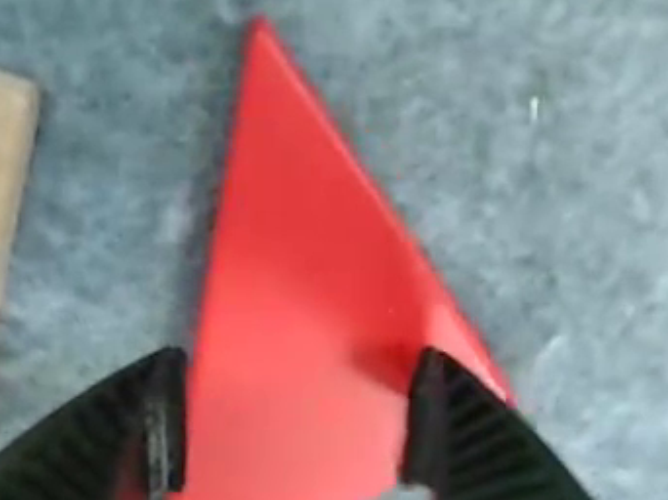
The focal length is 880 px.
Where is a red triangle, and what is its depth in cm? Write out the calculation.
Location: (303, 329)
Edge pixels: (197, 315), (492, 364)
Size in pixels = √((492 − 197)² + (364 − 315)²) = 299 px
Physical size ≈ 4.5 cm
Distance from the camera = focal length × physical size / size in pixels = 880 × 4.5 / 299 = 13.2 cm
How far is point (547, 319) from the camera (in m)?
0.133
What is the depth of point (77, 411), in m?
0.105
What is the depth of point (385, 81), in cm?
12.3
